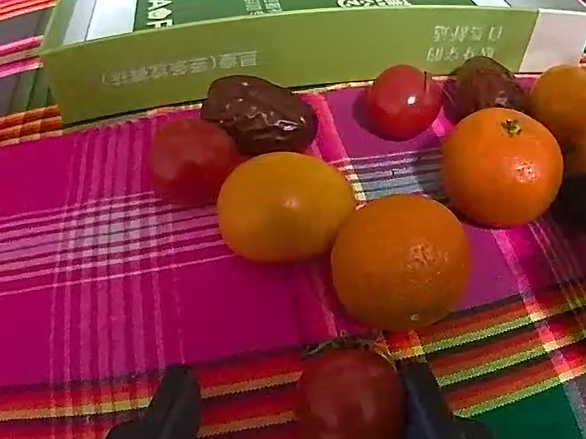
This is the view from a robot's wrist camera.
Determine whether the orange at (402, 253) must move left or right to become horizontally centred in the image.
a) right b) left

b) left

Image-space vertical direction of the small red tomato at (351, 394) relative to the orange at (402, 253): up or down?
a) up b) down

b) down

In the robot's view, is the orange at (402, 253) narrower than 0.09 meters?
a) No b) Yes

b) Yes

